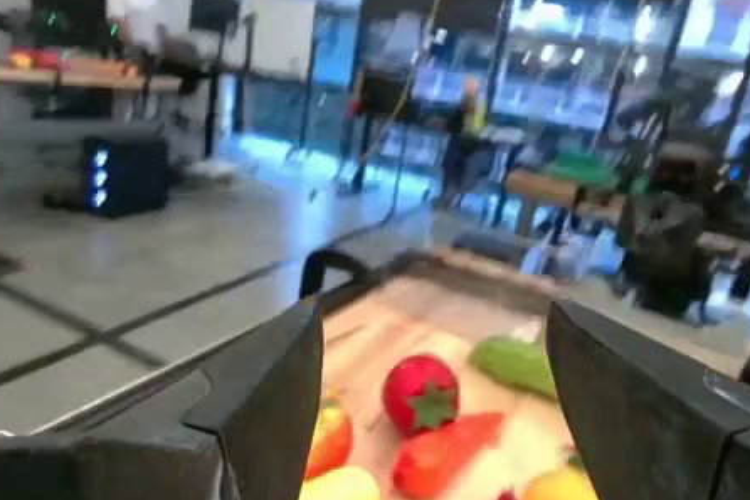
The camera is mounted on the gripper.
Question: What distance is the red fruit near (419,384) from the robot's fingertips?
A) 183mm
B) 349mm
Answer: B

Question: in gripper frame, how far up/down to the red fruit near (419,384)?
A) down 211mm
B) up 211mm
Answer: A

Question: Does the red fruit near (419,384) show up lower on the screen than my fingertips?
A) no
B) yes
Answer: B

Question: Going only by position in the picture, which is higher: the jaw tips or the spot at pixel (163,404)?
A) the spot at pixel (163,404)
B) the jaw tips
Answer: B

